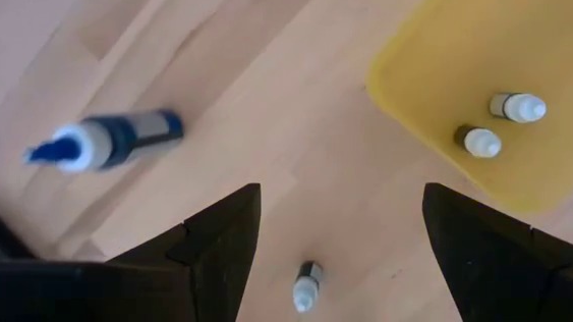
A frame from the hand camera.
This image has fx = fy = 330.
Which half of the photo could you skip when looking for the part of the yellow tray at x=515, y=30, right or left?
(A) right
(B) left
B
Which way should the camera turn, left or right, for the small bottle at x=97, y=144 to still be visible after whatever is at the centre of the current view has left the frame?
(A) left
(B) right
A
